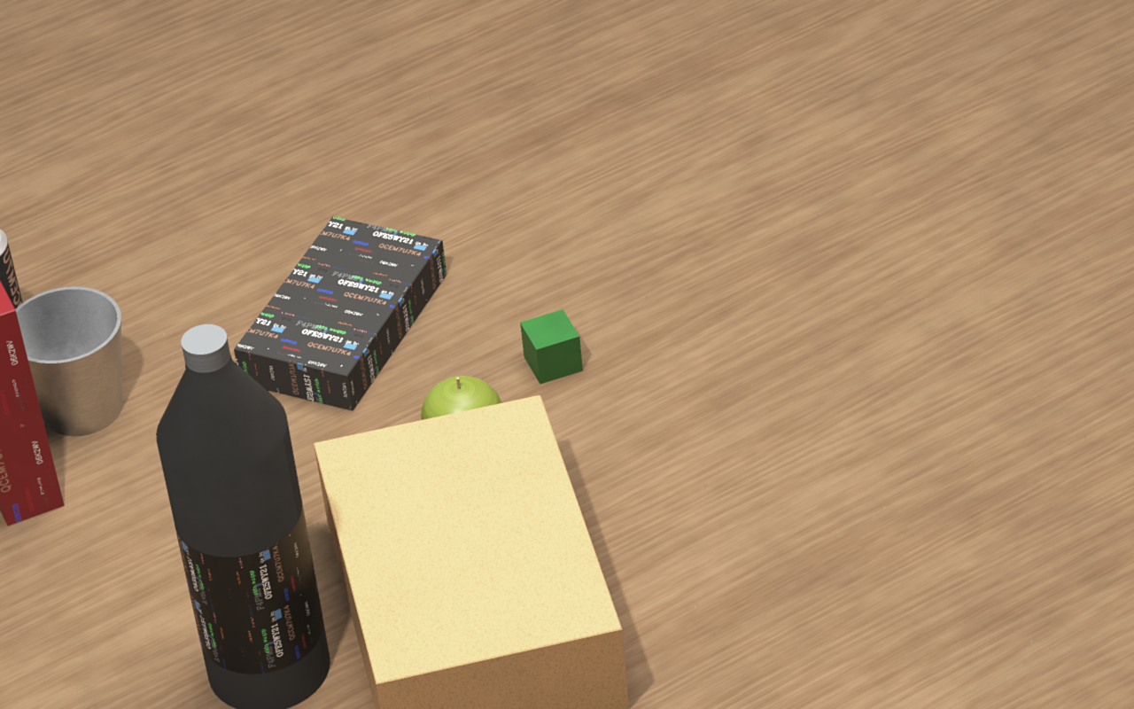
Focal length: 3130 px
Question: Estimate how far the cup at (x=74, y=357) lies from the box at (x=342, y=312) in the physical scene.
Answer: 0.7 feet

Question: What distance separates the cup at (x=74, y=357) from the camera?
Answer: 7.8 feet

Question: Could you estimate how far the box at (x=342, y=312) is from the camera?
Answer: 8.1 feet

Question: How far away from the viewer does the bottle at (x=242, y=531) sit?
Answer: 6.9 feet

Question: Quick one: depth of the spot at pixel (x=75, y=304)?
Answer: 8.0 feet

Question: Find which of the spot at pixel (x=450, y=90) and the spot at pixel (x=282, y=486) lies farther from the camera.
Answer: The spot at pixel (x=450, y=90)

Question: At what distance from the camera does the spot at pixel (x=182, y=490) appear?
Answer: 6.8 feet

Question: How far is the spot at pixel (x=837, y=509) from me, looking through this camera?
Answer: 7.6 feet

